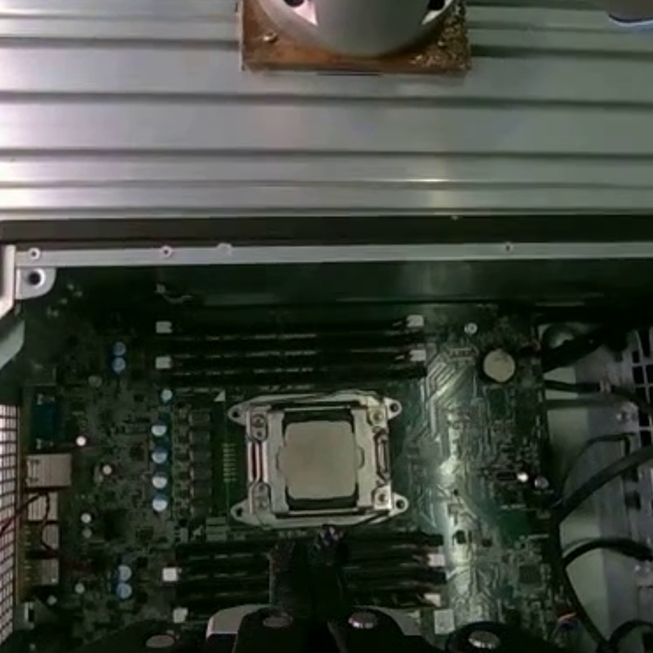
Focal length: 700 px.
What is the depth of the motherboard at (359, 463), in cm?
40.7
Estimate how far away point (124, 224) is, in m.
0.273
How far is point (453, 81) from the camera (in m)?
0.491
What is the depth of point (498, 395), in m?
0.429
